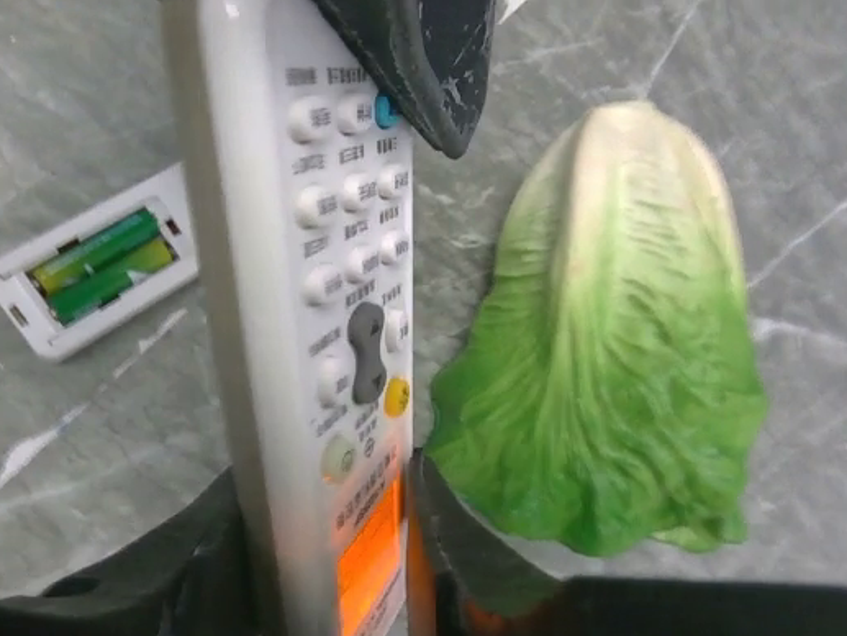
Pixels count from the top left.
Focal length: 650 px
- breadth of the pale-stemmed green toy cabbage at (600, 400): 0.098 m
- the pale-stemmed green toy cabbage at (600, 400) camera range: 0.226 m
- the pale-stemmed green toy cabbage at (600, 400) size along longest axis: 0.174 m
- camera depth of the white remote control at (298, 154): 0.083 m
